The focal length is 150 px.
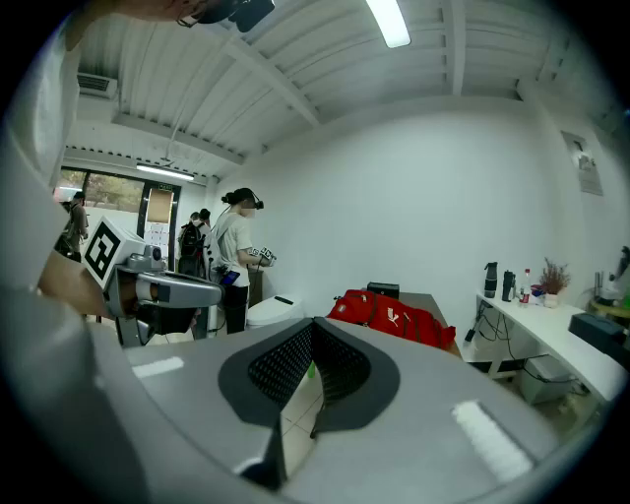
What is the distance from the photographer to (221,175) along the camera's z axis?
3.168 metres

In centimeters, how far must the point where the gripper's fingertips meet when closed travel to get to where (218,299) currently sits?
12.5

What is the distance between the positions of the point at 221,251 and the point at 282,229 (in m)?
0.975

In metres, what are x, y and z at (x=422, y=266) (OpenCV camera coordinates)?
(0.864, 0.135, 1.049)

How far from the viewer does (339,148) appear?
1.474 meters

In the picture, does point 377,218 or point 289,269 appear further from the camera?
point 289,269

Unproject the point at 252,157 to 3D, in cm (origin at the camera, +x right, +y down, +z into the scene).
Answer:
(-118.2, -173.4, 240.4)

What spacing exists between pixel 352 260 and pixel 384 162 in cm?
98.3

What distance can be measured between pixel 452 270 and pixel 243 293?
63.41 inches

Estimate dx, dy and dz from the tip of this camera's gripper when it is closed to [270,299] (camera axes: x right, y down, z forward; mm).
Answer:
(-513, 521, 1509)

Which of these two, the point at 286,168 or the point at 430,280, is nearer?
the point at 430,280

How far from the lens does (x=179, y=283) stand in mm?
132

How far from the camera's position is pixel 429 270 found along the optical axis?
1.017 metres

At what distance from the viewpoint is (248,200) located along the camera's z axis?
1093 mm

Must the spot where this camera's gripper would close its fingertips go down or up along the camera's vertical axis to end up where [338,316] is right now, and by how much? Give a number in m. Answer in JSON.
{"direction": "down", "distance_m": 0.199}

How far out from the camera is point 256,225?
2190mm

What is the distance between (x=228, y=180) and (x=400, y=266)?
358.5 centimetres

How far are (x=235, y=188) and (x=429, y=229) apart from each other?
318.3cm

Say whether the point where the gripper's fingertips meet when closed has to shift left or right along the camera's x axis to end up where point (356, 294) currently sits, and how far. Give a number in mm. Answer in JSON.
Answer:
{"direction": "right", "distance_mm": 194}

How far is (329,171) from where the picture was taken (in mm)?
1535

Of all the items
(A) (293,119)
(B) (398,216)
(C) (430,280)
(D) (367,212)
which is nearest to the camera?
(C) (430,280)

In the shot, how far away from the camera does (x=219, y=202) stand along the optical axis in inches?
121.96

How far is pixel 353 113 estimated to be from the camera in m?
1.375

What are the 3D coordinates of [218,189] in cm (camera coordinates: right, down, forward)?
(-244.7, -150.9, 319.8)

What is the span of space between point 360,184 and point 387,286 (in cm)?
96.8

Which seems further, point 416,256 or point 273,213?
point 273,213

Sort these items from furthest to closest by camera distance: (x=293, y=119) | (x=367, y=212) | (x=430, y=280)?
(x=293, y=119) > (x=367, y=212) > (x=430, y=280)
